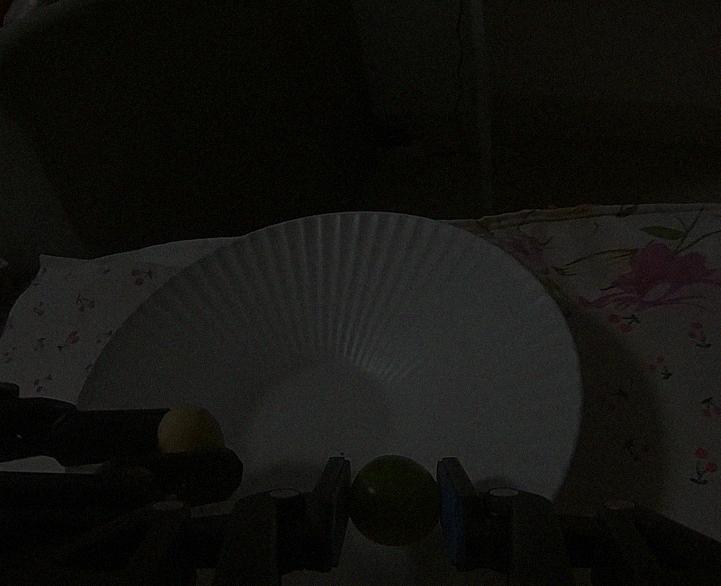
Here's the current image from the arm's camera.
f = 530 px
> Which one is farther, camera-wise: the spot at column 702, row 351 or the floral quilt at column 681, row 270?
floral quilt at column 681, row 270
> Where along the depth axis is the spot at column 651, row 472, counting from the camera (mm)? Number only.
186
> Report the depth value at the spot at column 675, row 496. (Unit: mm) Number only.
175
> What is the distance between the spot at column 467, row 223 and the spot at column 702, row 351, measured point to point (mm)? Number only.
161
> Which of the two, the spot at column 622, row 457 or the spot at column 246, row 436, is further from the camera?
spot at column 246, row 436
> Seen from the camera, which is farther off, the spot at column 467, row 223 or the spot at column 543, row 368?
spot at column 467, row 223
